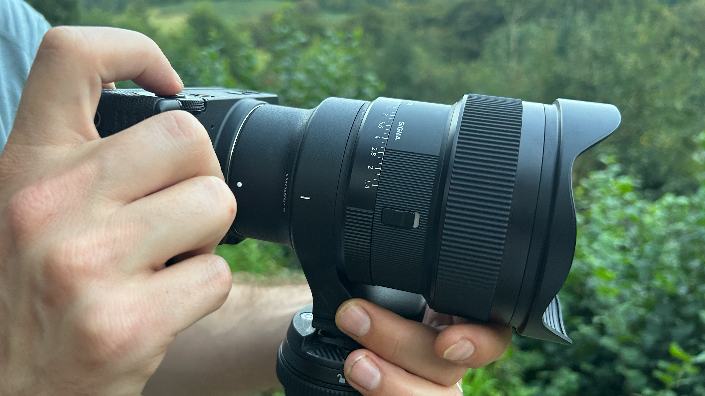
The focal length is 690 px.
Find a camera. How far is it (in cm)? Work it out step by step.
Pixel: (398, 204)
Edge pixels: (99, 130), (574, 232)
Apparent span = √((574 - 99)² + (232 - 130)²) = 486 px
Real span ≈ 21.5 cm
Distance from the camera = focal length · real span / apparent span = 690 · 21.5 / 486 = 30.5 cm
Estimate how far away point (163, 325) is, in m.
0.250
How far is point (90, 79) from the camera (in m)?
0.262
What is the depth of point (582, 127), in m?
0.293
